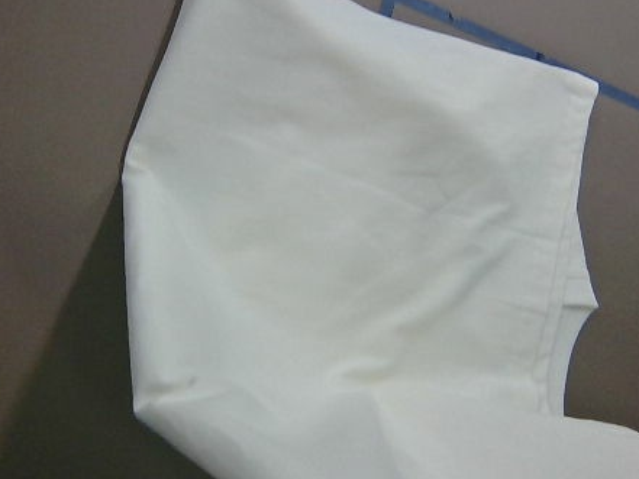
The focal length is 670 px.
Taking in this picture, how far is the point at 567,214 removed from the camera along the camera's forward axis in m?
0.48

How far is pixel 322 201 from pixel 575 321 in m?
0.21

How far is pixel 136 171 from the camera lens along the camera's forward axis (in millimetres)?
369

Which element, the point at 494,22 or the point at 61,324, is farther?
the point at 494,22

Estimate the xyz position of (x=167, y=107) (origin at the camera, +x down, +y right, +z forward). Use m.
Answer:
(-0.075, -0.086, 0.381)

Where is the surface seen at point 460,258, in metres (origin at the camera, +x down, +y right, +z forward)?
(0.012, 0.093, 0.447)

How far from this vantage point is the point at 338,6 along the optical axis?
429 millimetres

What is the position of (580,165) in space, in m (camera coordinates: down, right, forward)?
(-0.055, 0.194, 0.499)

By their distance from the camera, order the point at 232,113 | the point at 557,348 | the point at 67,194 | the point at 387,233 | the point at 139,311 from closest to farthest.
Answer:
the point at 139,311, the point at 67,194, the point at 232,113, the point at 387,233, the point at 557,348

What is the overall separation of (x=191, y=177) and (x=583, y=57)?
0.33m

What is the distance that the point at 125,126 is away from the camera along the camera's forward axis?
384 millimetres

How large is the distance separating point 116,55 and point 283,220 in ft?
0.44

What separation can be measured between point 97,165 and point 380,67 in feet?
0.60

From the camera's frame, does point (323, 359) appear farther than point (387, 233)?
No

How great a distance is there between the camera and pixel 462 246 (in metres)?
0.45

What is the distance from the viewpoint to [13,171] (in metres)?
0.36

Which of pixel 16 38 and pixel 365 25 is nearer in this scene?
pixel 16 38

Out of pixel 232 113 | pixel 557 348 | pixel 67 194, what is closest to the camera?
pixel 67 194

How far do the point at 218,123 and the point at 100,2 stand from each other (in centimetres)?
9.7

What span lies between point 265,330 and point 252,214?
67mm

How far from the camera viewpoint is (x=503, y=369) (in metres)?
0.45

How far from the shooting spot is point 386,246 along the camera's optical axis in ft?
1.40

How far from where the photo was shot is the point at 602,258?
507mm
